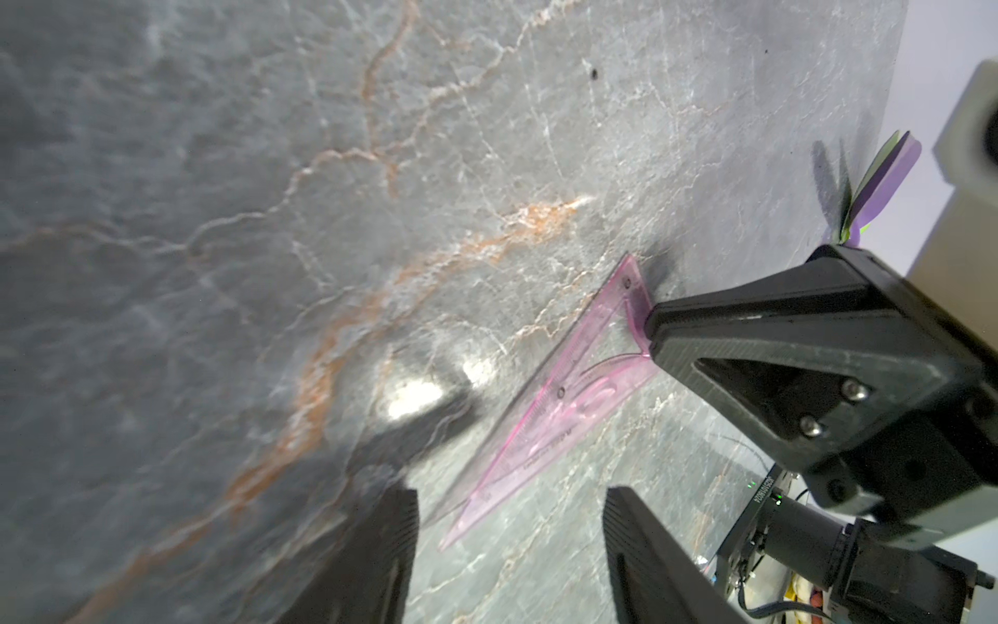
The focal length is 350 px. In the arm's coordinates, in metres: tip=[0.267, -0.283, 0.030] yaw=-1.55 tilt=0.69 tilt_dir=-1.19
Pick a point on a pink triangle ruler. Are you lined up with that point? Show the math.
Pink triangle ruler: pixel (573, 393)
Where the gripper would land if it went straight down: (466, 469)
Gap right in the picture: about 0.048 m
Gap up in the picture: about 0.010 m
Picture right, in the arm's axes = (cos(yaw), sin(yaw)) = (cos(-1.55), sin(-1.55)) = (0.021, -1.000)
Picture up, in the arm's axes = (-sin(yaw), cos(yaw)) = (1.000, 0.021)
Move = gap right * picture right + gap up * picture up = 0.048 * (0.021, -1.000) + 0.010 * (1.000, 0.021) = (0.011, -0.048) m
New position = tip + move = (0.267, -0.283) + (0.011, -0.048) = (0.278, -0.331) m
Length of the move = sqrt(0.011^2 + (-0.048)^2) = 0.049 m
Lined up (within 0.02 m)? 0.049 >= 0.02, so no
